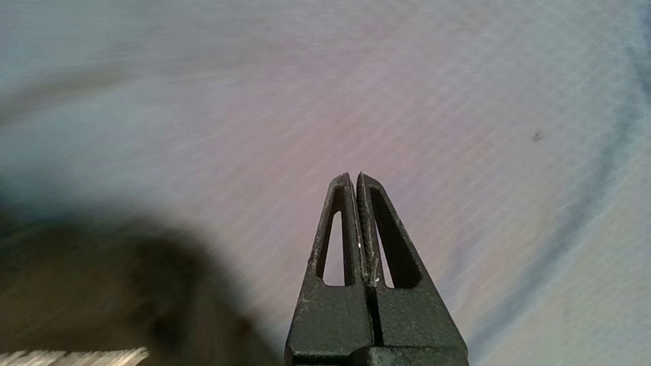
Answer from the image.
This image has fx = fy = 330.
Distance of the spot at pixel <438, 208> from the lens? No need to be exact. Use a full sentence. The camera sees the spot at pixel <438, 208> at a depth of 20 centimeters.
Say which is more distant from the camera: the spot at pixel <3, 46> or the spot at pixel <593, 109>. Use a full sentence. Checking the spot at pixel <3, 46> against the spot at pixel <593, 109>, the farther from the camera turns out to be the spot at pixel <593, 109>.
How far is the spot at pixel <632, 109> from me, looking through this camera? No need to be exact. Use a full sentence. From the viewpoint of this photo, the spot at pixel <632, 109> is 20 centimeters away.
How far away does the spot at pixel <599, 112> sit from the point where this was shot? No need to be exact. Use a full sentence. In camera coordinates, the spot at pixel <599, 112> has a depth of 20 centimeters.
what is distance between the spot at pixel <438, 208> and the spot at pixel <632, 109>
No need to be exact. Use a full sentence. Measured point to point, the spot at pixel <438, 208> and the spot at pixel <632, 109> are 13 centimeters apart.
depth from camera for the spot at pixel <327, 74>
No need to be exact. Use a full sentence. From where the picture was taken, the spot at pixel <327, 74> is about 17 centimeters away.
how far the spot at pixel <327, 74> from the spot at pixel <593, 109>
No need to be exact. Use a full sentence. The vector from the spot at pixel <327, 74> to the spot at pixel <593, 109> has a length of 16 centimeters.
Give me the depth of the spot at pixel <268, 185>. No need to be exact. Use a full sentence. The camera sees the spot at pixel <268, 185> at a depth of 18 centimeters.
